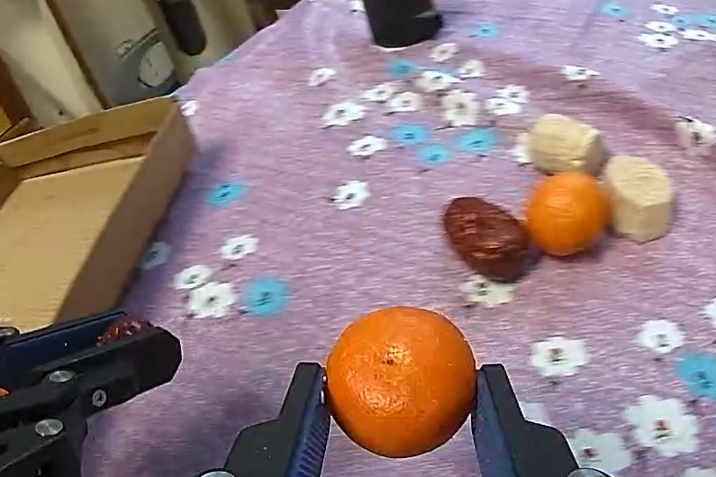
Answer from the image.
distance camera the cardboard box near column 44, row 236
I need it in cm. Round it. 32 cm.
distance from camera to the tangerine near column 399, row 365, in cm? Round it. Its depth is about 11 cm.
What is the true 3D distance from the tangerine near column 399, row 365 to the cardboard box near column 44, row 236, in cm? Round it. The distance is about 32 cm.
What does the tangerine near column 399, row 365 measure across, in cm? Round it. My estimate is 3 cm.
